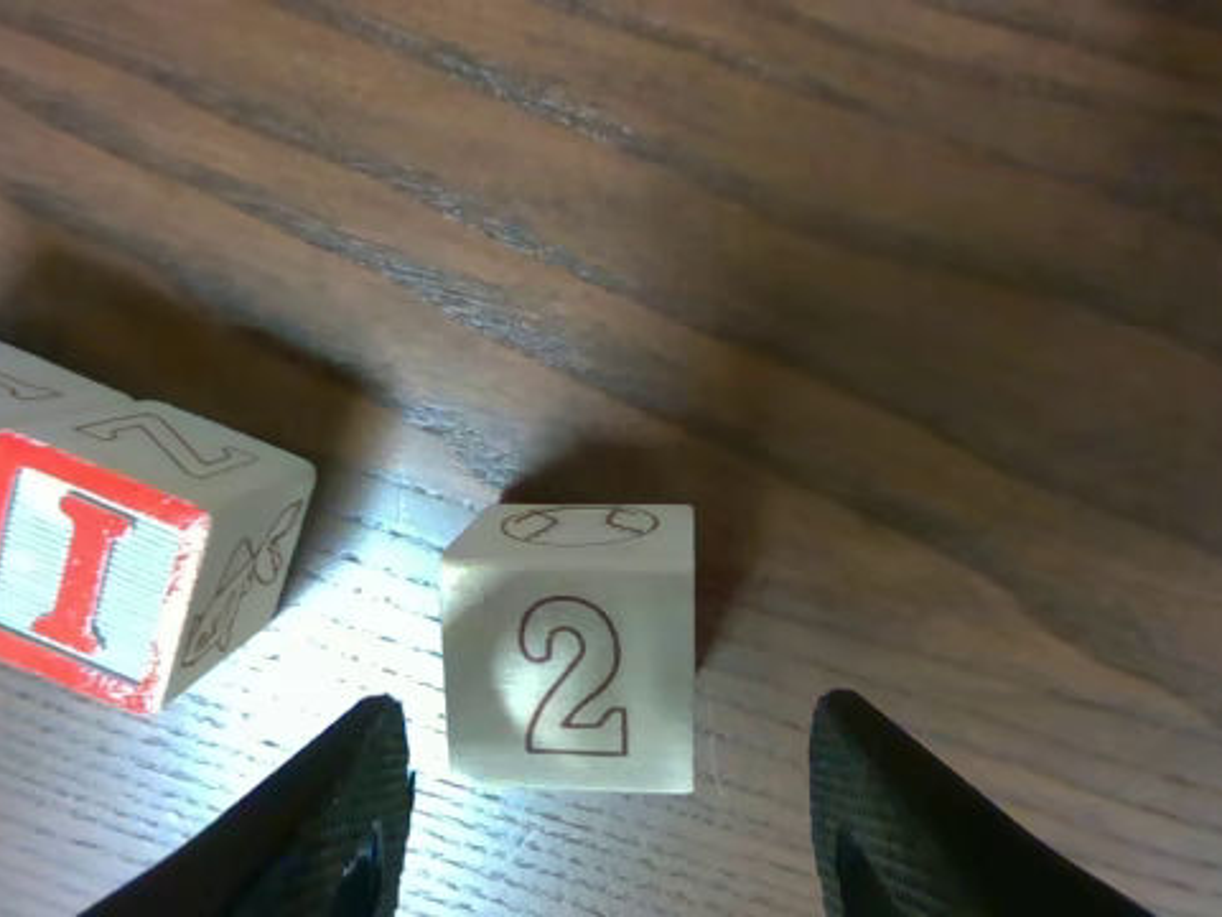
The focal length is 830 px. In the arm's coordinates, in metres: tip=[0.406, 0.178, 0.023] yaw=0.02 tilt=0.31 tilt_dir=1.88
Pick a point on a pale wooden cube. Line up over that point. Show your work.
Pale wooden cube: pixel (143, 505)
Going straight down, the gripper lands at: (599, 741)
Error right in the picture ≈ -0.055 m
Error up in the picture ≈ 0.028 m
Picture right, in the arm's axes = (cos(yaw), sin(yaw)) = (cos(0.02), sin(0.02)) = (1.000, 0.020)
Picture up, in the arm's axes = (-sin(yaw), cos(yaw)) = (-0.020, 1.000)
Move = error right × picture right + error up × picture up = -0.055 × (1.000, 0.020) + 0.028 × (-0.020, 1.000) = (-0.056, 0.027) m
Goal = tip + move = (0.406, 0.178) + (-0.056, 0.027) = (0.350, 0.205) m
Length of the move = √((-0.056)² + 0.027²) = 0.062 m
Lined up to begin with (within 0.02 m)? 0.062 ≥ 0.02, so no
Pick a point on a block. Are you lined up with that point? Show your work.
Block: pixel (568, 576)
Going straight down, the gripper lands at: (599, 741)
Error right in the picture ≈ -0.004 m
Error up in the picture ≈ 0.021 m
Picture right, in the arm's axes = (cos(yaw), sin(yaw)) = (cos(0.02), sin(0.02)) = (1.000, 0.020)
Picture up, in the arm's axes = (-sin(yaw), cos(yaw)) = (-0.020, 1.000)
Move = error right × picture right + error up × picture up = -0.004 × (1.000, 0.020) + 0.021 × (-0.020, 1.000) = (-0.004, 0.021) m
Goal = tip + move = (0.406, 0.178) + (-0.004, 0.021) = (0.402, 0.199) m
Length of the move = √((-0.004)² + 0.021²) = 0.021 m
Lined up (within 0.02 m)? 0.021 ≥ 0.02, so no
